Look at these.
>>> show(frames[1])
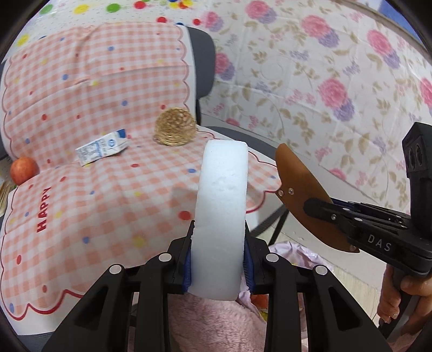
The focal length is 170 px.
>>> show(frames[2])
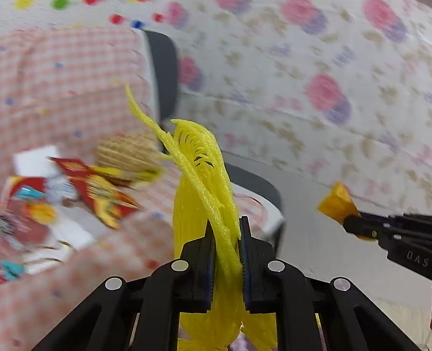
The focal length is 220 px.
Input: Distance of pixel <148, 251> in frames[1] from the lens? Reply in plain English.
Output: Maybe 0.155 metres.
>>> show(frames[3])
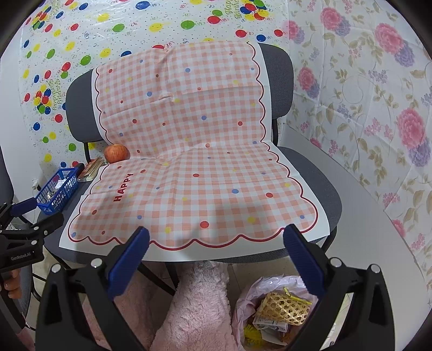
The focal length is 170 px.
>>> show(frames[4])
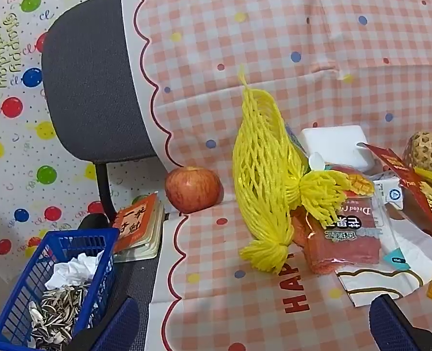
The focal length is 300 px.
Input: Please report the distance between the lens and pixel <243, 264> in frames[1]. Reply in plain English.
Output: 0.089 metres from the camera.
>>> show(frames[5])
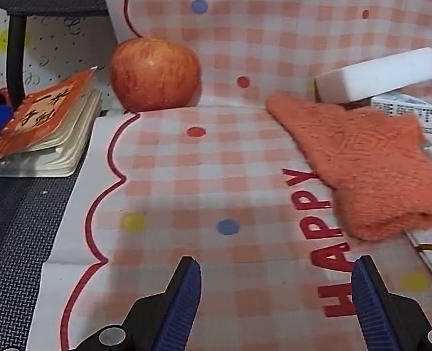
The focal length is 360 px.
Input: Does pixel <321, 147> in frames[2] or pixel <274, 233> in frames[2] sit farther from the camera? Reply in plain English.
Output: Looks like pixel <321, 147> in frames[2].
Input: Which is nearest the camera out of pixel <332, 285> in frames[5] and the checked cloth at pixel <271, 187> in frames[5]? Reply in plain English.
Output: It's pixel <332, 285> in frames[5].
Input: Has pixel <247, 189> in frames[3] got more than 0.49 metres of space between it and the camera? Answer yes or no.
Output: no
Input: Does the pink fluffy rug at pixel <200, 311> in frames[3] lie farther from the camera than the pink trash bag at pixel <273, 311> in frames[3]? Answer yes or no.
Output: no
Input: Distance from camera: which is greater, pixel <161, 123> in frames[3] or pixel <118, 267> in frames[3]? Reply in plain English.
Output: That's pixel <161, 123> in frames[3].
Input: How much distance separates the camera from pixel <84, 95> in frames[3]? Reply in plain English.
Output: Somewhere near 0.385 metres.
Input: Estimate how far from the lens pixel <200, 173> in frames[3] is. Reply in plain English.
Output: 0.396 metres from the camera.
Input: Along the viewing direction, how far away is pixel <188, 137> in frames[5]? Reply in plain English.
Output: Roughly 0.275 metres.
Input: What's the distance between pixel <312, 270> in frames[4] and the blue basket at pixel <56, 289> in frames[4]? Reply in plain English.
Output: Around 0.277 metres, point to point.
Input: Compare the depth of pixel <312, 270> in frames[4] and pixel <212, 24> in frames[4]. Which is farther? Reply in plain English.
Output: That's pixel <212, 24> in frames[4].
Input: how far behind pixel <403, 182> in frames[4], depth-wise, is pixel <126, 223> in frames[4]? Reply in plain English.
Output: That's about 0.096 metres.
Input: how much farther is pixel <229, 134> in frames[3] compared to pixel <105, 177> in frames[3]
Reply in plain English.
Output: I'd say 0.105 metres.
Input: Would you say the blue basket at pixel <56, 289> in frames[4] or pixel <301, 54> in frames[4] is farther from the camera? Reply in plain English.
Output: It would be pixel <301, 54> in frames[4].
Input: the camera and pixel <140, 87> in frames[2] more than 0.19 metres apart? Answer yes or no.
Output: yes
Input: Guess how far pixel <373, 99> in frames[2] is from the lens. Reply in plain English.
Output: It's roughly 0.454 metres from the lens.
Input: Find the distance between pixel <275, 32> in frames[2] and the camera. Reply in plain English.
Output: Somewhere near 0.535 metres.
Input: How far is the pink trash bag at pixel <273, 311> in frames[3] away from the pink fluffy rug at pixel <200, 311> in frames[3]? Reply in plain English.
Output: Best guess: 0.206 metres.
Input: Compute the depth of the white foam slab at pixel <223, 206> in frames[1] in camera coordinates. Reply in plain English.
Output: Maybe 0.099 metres.
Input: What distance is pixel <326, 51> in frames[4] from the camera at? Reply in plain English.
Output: Approximately 0.376 metres.
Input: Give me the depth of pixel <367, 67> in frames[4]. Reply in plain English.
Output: Around 0.380 metres.
